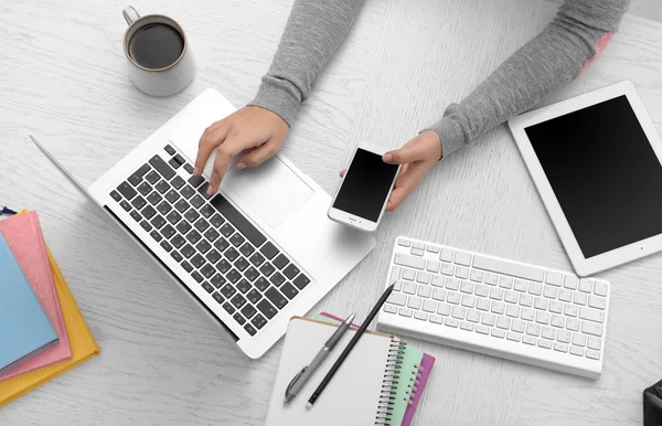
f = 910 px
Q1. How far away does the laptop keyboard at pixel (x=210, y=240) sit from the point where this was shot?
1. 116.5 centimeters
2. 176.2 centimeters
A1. 1

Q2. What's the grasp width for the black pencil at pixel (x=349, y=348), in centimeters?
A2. 0.6 centimeters

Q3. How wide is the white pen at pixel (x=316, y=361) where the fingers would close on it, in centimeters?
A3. 1.1 centimeters

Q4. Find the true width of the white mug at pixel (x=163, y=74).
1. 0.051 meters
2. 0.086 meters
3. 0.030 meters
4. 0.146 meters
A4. 2

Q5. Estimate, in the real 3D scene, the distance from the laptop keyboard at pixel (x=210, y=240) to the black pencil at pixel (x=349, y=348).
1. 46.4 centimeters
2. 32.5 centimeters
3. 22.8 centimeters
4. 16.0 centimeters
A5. 3

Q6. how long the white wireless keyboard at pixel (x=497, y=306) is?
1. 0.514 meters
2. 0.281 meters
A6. 2

